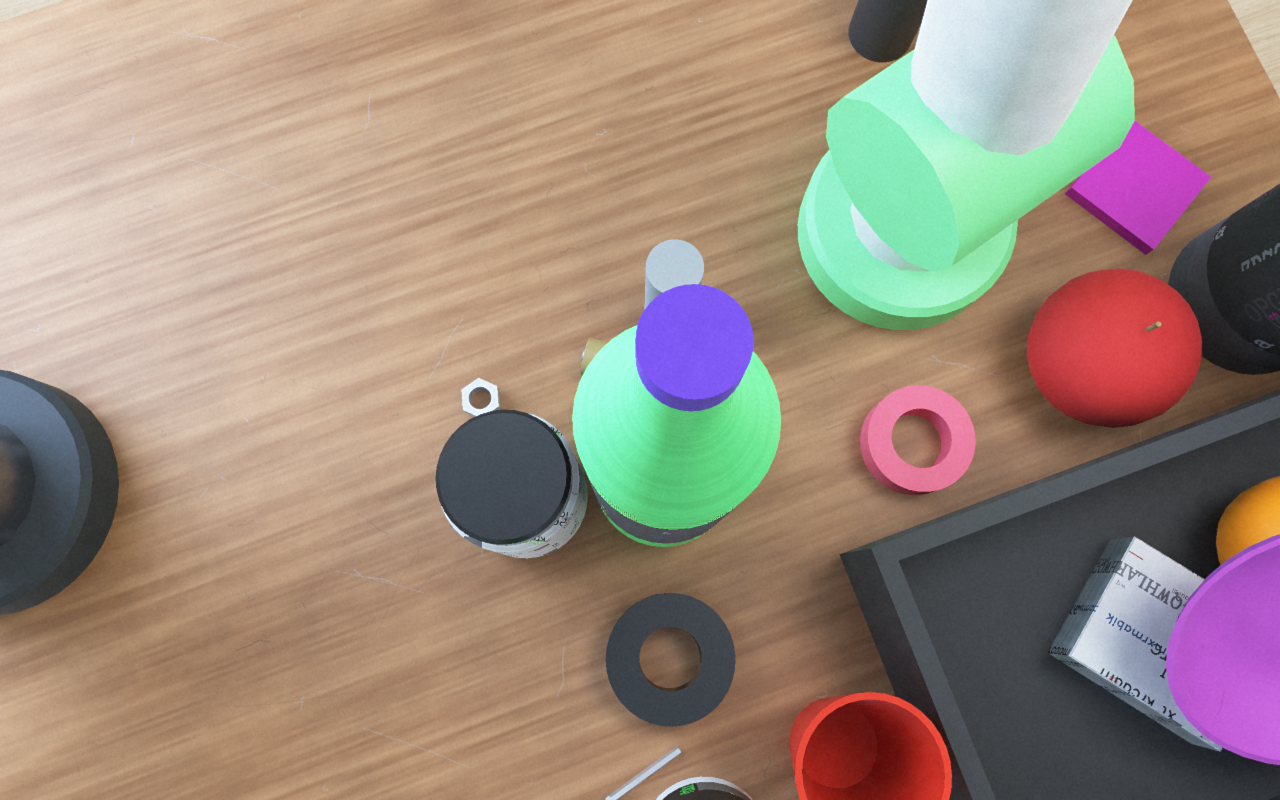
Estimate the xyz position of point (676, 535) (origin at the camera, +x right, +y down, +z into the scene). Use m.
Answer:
(0.016, 0.059, 0.438)

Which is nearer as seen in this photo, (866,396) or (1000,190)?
(1000,190)

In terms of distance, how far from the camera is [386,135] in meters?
0.588

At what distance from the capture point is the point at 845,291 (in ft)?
1.767

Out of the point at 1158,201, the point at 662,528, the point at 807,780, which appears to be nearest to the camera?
the point at 662,528

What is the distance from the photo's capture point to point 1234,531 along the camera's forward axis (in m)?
0.500

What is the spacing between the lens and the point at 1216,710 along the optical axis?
0.484 metres

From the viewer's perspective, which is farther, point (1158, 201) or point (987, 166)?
point (1158, 201)

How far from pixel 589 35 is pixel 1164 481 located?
412 mm

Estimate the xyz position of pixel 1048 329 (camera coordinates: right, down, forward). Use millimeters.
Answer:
(208, -36, 513)

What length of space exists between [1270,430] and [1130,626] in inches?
5.78

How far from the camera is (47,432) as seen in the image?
0.519 metres

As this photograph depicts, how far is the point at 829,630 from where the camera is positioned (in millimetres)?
536

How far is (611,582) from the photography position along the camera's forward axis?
0.540 m

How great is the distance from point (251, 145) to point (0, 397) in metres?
0.191

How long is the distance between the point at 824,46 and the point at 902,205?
20.3cm

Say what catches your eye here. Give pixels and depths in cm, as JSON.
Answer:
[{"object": "cup", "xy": [868, 751], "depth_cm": 52.0}, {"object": "tile", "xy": [1139, 188], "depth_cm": 57.3}]

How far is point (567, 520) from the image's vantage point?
1.528 feet
